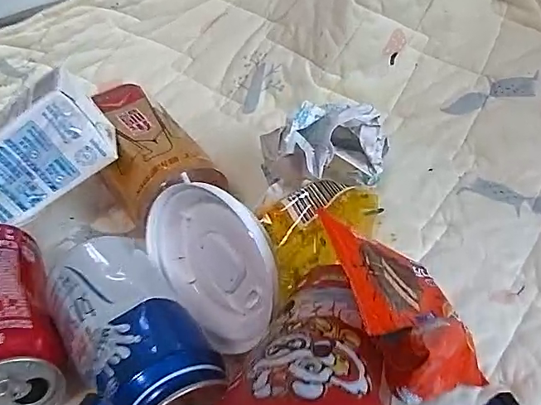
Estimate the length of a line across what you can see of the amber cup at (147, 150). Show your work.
Real size ≈ 6.2 cm
Edge pixels: (105, 181), (180, 127)
Apparent size = sqrt((180 - 105)^2 + (181 - 127)^2) = 92 px
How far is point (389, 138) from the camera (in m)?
0.401
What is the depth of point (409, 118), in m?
0.409
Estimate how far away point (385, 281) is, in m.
0.222
